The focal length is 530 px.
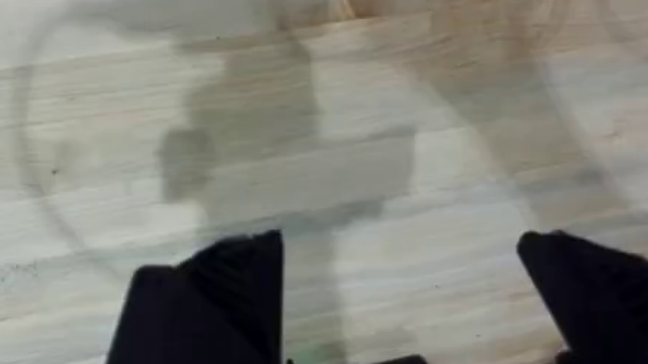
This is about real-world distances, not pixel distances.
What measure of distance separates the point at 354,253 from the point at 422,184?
0.078 metres

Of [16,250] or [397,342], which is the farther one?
[397,342]

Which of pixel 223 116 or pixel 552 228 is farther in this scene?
pixel 552 228

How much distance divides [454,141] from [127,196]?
0.849 feet

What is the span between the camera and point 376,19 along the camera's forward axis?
0.403m

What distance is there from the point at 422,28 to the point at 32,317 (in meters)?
0.371

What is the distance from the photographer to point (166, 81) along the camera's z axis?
378mm

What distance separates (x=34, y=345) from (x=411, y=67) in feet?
1.196

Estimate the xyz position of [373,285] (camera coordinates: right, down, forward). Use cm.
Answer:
(4.2, 8.8, 45.1)

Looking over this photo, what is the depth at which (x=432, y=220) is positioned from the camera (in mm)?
449

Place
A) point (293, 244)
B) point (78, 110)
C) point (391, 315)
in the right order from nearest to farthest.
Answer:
1. point (78, 110)
2. point (293, 244)
3. point (391, 315)

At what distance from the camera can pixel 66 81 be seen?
1.191 ft

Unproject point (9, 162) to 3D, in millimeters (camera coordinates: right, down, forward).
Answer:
(-225, -14, 365)

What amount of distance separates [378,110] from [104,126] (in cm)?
20.5

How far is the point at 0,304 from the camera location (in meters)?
0.384

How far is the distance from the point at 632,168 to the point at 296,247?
11.74 inches

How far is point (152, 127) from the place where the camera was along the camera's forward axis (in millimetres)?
383

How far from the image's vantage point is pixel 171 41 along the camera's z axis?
0.373m

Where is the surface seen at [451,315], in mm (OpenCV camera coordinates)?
(111, 117, 473)

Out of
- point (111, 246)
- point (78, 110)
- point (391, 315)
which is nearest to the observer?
point (78, 110)

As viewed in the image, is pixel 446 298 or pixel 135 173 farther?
pixel 446 298

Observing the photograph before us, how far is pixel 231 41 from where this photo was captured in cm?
38.3

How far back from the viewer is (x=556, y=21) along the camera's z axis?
0.436 m
